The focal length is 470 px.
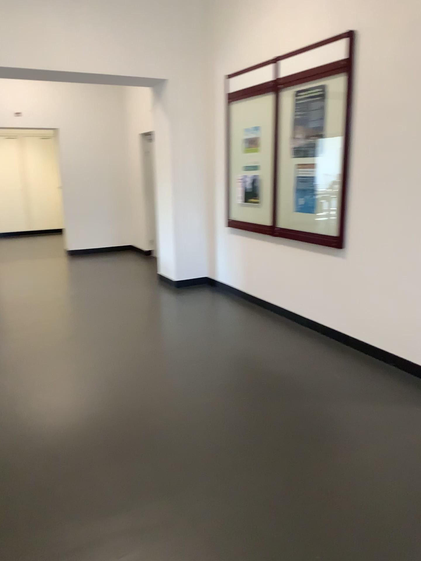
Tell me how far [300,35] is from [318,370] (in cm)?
275

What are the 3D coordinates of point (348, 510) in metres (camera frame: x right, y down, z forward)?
(0.59, 1.00, 2.00)

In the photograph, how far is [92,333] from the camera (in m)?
4.22

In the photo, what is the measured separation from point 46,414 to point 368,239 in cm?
253

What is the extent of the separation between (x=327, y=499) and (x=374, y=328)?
68.3 inches

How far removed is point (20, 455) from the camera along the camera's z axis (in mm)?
2426

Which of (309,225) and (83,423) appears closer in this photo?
(83,423)

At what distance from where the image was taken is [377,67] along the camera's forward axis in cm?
322

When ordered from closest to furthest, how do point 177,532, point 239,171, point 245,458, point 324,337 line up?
point 177,532
point 245,458
point 324,337
point 239,171

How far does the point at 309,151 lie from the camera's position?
12.9 ft

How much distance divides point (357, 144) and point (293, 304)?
159cm

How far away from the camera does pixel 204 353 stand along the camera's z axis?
3.73 metres

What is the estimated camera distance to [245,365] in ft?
11.4

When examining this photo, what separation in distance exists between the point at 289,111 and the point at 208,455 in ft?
9.84

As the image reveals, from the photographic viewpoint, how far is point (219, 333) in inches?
165

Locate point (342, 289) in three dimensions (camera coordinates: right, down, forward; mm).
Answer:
(1069, 85, 3809)

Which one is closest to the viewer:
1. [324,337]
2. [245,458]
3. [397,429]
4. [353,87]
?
[245,458]

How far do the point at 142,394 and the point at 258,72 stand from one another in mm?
3153

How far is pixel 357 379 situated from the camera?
3230 millimetres

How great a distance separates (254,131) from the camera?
4570 mm

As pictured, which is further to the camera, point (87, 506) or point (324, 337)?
point (324, 337)

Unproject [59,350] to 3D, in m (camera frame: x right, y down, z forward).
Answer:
(-1.25, 0.59, 3.82)
